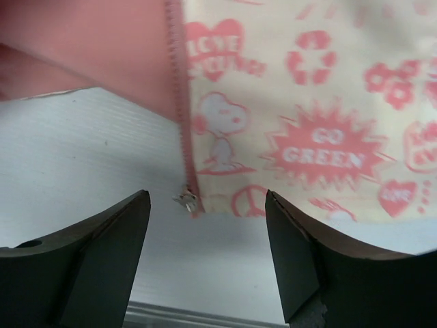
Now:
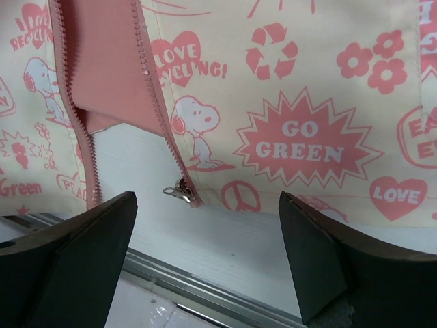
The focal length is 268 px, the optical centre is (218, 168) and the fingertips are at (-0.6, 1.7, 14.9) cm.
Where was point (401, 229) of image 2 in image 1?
[398, 224]
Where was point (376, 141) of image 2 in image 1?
[388, 150]
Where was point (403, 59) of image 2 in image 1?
[414, 83]
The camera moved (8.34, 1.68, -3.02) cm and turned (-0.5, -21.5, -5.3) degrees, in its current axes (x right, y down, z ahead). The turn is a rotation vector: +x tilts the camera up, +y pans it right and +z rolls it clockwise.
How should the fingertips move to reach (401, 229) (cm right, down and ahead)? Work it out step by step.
Match in image 1: (398, 224)
Lens distortion: small
Corrected for the turn = (398, 224) rotated by (0.5, 21.5, 5.3) degrees = (595, 276)
Parallax in x = 595 - 401 = 194 px
Pixels from centre = 595 - 218 = 377 px
Depth = (focal length * move right - pixels from centre * move ahead) / parallax = (268 * 8.34 - 377 * (-3.02)) / 194 = (2235.12 - (-1138.54)) / 194 = 3373.66 / 194 = 17.4 cm
Right of the camera: about 12.0 cm
Down from the camera: about 4.1 cm
From the fingertips = (right, down, depth) - fingertips = (12.0, 4.1, 17.4) - (-0.6, 1.7, 14.9) = (12.6, 2.4, 2.5) cm
Is that point where the fingertips would close? no
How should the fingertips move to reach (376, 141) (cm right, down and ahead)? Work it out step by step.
Match in image 1: (388, 150)
Lens distortion: small
Corrected for the turn = (388, 150) rotated by (0.5, 21.5, 5.3) degrees = (587, 168)
Parallax in x = 587 - 376 = 211 px
Pixels from centre = 587 - 218 = 369 px
Depth = (focal length * move right - pixels from centre * move ahead) / parallax = (268 * 8.34 - 369 * (-3.02)) / 211 = (2235.12 - (-1114.38)) / 211 = 3349.5 / 211 = 15.9 cm
Right of the camera = (x - centre x) * depth / focal length = (376 - 218) * 15.9 / 268 = 9.4 cm
Down from the camera = (y - centre y) * depth / focal length = (141 - 168) * 15.9 / 268 = -1.6 cm
From the fingertips = (right, down, depth) - fingertips = (9.4, -1.6, 15.9) - (-0.6, 1.7, 14.9) = (10.0, -3.3, 1.0) cm
Is that point where the fingertips would close? no
